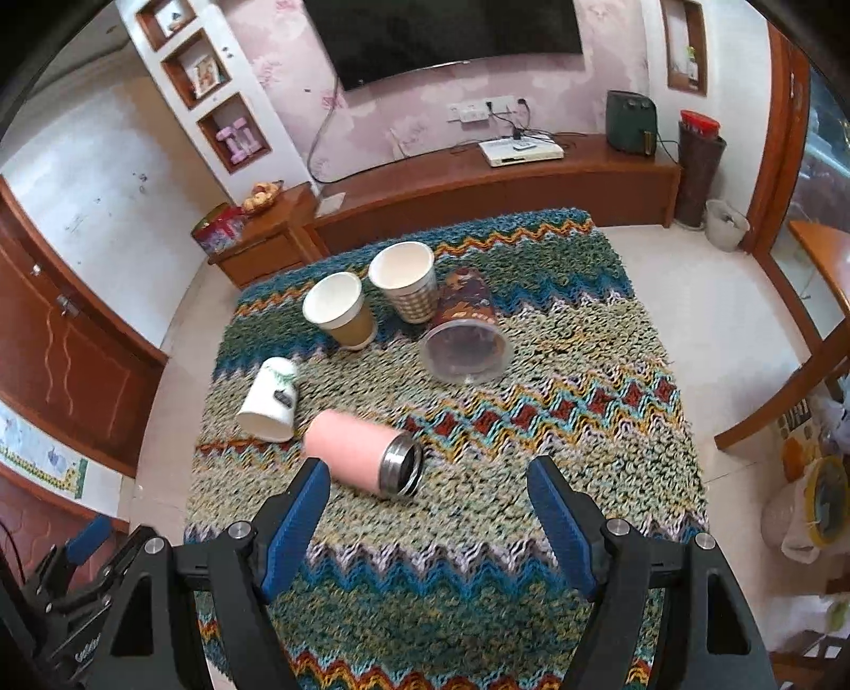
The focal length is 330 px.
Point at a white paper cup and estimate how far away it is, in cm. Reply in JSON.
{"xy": [266, 415], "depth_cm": 32.6}
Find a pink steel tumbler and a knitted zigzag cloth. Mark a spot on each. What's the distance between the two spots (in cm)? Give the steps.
Pink steel tumbler: at (376, 458), depth ≈ 26.7 cm
Knitted zigzag cloth: at (444, 588), depth ≈ 25.2 cm
Offset across the image ≈ 13.6 cm
Depth offset = 26.7 − 25.2 = 1.5 cm
Total distance = √(offset across the image² + depth offset²) = √(13.6² + 1.5²) = 13.7 cm
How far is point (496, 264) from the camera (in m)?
0.422
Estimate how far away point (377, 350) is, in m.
0.406
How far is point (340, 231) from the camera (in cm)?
131.9
